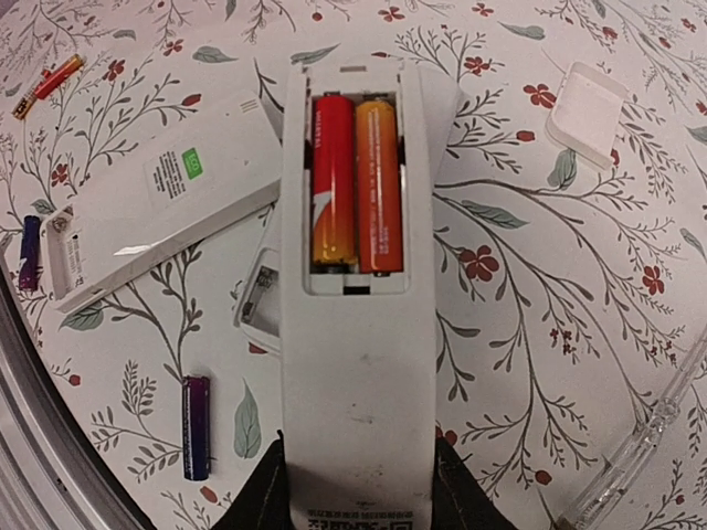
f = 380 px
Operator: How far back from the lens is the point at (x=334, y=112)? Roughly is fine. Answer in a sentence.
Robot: The depth of the point at (x=334, y=112) is 3 inches.
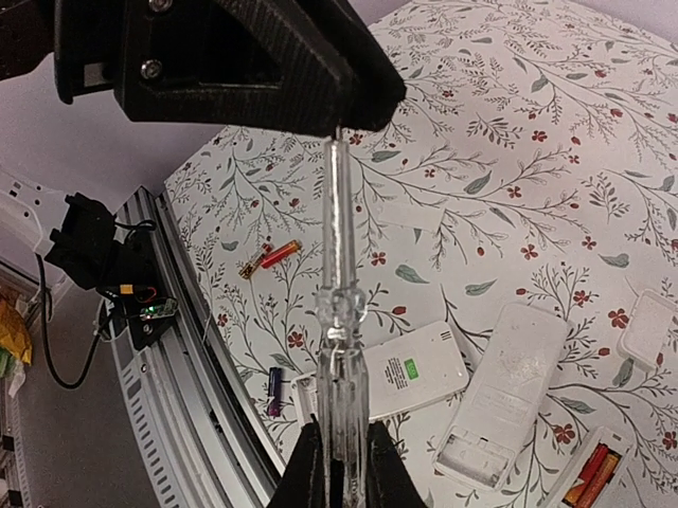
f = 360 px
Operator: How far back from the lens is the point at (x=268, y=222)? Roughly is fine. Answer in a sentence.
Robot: The depth of the point at (x=268, y=222) is 16 inches.
